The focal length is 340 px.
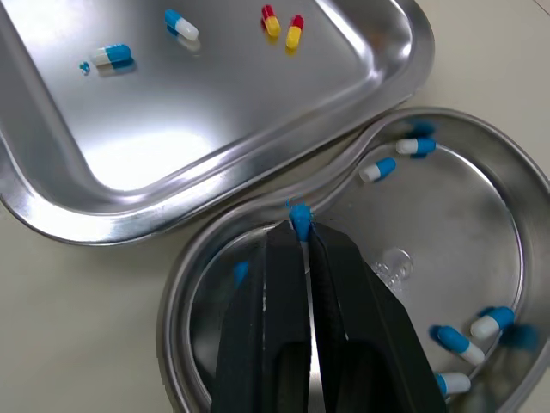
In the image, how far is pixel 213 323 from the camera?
13.3cm

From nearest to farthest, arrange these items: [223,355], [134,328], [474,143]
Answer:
[223,355] < [134,328] < [474,143]

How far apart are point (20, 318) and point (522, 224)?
228mm

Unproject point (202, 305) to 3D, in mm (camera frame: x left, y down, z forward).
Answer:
(29, 38, 134)

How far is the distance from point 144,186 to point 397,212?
0.396ft

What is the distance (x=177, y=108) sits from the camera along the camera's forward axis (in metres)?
0.169

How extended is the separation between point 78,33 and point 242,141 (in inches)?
4.27

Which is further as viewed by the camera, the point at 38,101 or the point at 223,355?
the point at 38,101

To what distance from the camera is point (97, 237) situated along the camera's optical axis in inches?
4.76

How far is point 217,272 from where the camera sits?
0.454 feet

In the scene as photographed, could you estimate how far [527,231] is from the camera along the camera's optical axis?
158 mm

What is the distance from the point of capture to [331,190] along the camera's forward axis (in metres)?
0.157

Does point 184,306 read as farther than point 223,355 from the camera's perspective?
Yes

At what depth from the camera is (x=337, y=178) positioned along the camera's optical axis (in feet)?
0.466

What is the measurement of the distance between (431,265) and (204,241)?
10.5 cm

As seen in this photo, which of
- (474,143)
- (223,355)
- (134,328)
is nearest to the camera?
(223,355)

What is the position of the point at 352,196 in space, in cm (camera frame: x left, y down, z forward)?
(-3.7, -0.7, 16.0)

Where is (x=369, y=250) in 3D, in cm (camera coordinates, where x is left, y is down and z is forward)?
(-4.3, 1.9, 15.4)

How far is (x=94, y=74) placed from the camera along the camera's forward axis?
6.70 inches

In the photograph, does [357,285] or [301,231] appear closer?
[357,285]

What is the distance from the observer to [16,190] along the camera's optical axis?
123mm

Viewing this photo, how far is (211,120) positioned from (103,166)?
5.6cm

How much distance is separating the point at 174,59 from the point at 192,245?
112mm
